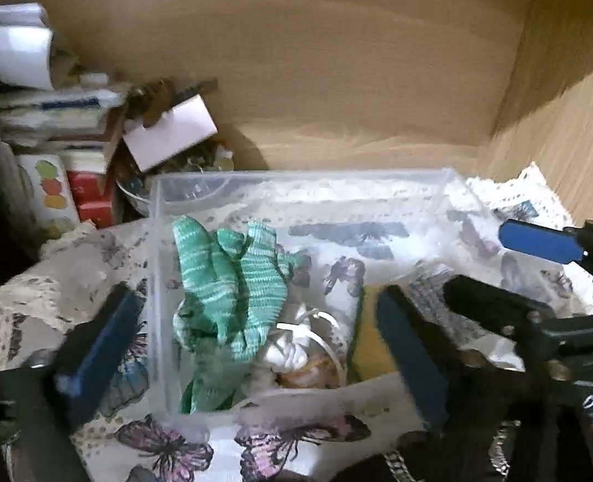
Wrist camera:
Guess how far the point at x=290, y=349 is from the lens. About 16.2 centimeters.
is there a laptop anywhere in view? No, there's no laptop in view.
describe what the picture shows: A clear plastic bin holding a green striped knit item and a few other small things sits on a butterfly-print cloth, with a pile of books and papers behind it and dark gripper parts in the foreground.
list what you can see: clear plastic bin, green striped knit item, white bundle, yellow sponge-like item, butterfly-print cloth, stacked books and papers, gripper parts
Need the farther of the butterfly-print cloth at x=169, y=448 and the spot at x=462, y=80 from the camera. The spot at x=462, y=80.
